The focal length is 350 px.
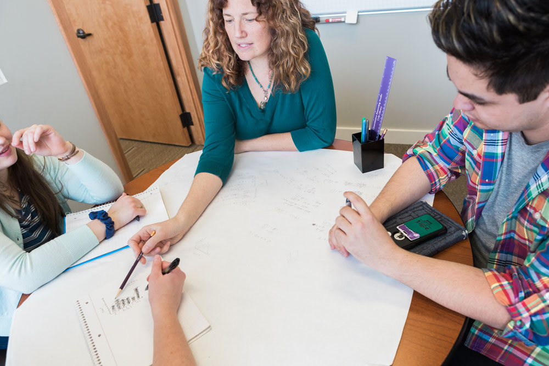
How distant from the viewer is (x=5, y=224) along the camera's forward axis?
1.01m

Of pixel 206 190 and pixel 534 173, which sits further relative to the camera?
pixel 206 190

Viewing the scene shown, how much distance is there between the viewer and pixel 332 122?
1309 mm

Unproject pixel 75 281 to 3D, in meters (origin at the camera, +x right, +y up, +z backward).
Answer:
(-0.51, -0.25, -0.89)

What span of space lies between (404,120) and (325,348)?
2.17m

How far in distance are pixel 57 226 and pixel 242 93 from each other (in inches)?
31.3

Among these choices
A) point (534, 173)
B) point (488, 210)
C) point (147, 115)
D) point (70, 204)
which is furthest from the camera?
point (147, 115)

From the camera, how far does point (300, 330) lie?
0.70m

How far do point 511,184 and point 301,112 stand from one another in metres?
0.75

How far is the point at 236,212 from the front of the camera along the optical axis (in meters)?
1.04

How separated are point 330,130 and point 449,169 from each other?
1.48 ft

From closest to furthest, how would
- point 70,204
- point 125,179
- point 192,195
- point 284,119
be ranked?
point 192,195 < point 284,119 < point 70,204 < point 125,179

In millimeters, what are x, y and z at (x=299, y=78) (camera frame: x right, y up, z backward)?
(90, 378, -1260)

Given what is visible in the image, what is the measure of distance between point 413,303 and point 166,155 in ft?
8.65

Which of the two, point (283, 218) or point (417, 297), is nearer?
point (417, 297)

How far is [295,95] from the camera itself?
1301 mm

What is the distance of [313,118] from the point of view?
4.27ft

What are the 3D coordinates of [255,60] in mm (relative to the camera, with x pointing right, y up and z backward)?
(-74, 465, -1321)

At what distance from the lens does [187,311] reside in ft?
2.52

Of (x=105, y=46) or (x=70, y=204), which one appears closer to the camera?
(x=70, y=204)

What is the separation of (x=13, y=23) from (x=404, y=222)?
2.02 metres

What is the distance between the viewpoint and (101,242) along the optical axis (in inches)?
39.3

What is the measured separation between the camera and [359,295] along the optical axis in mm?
750
